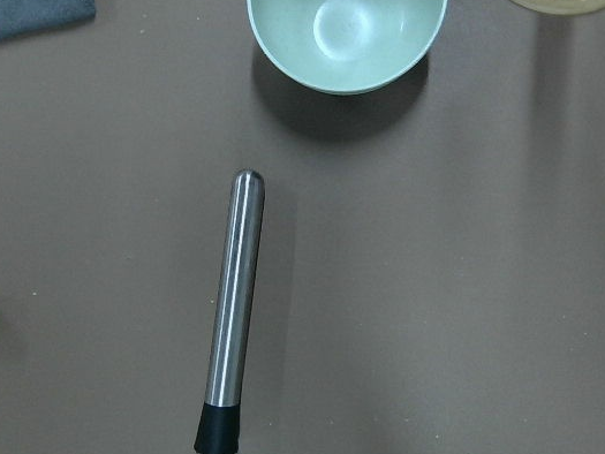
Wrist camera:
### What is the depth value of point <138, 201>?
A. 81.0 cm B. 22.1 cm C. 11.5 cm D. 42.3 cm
D

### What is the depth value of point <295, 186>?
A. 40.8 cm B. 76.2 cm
A

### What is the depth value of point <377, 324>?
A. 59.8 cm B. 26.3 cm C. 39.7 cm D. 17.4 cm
C

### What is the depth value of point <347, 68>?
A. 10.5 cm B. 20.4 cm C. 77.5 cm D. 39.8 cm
D

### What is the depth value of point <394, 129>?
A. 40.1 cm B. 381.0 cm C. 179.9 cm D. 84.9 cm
A

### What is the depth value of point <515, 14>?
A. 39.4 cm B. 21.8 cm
A

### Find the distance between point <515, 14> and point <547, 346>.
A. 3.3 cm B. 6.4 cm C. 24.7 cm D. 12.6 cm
C

